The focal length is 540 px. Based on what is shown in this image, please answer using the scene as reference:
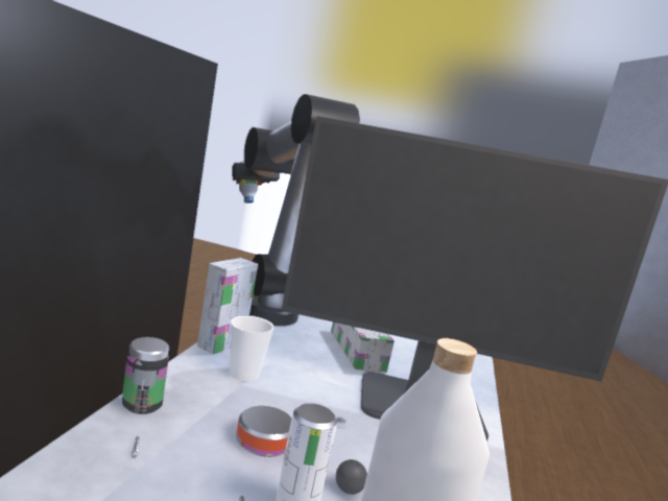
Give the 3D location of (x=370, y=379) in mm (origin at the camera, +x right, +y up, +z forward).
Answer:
(69, -248, 1040)

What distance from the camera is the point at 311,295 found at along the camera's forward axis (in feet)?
3.166

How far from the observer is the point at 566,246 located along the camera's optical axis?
0.917m

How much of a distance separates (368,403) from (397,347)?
0.340 metres

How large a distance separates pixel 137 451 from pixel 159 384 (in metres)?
0.107

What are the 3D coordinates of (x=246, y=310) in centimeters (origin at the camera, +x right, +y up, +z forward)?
(-17.9, -12.3, 108.5)

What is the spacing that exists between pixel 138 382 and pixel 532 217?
67.7cm

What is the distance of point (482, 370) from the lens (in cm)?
124.2

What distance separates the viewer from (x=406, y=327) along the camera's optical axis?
96.4 cm

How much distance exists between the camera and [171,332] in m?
1.655

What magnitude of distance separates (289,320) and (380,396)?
345mm

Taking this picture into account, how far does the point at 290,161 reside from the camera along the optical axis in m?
1.285

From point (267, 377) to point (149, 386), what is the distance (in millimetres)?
260

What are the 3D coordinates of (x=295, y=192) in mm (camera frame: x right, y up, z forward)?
(-83, 125, 1150)

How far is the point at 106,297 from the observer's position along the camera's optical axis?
4.160ft

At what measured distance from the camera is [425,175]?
909mm

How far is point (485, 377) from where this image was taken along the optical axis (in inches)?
47.38

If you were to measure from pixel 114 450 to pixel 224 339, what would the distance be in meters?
0.374

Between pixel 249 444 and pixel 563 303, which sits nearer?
pixel 249 444

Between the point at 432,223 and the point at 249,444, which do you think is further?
the point at 432,223
